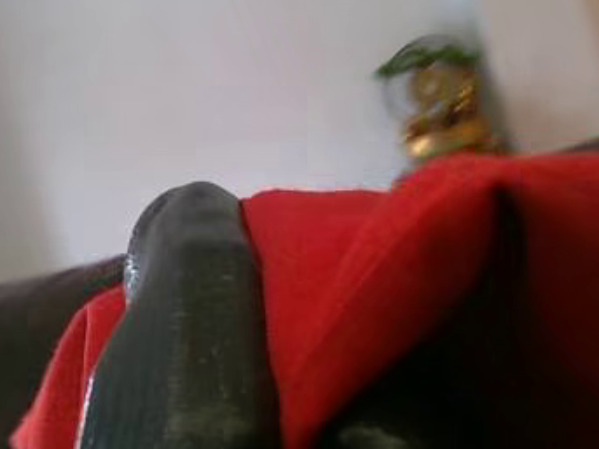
Prompt: What depth does the camera see point (491,182) at? (in millimetres) Roughly is fine.
Response: I'd say 65 mm.

Prompt: Camera distance of point (261,334)? (in millimetres) Roughly is fine.
Response: Somewhere near 61 mm.

Prompt: the depth at point (261,341)? (in millimetres) Roughly is fine.
Response: It's roughly 60 mm from the lens.

Prompt: Say whether point (316,287) is located less than 80 mm from the camera that shot this. Yes or no?
Response: yes

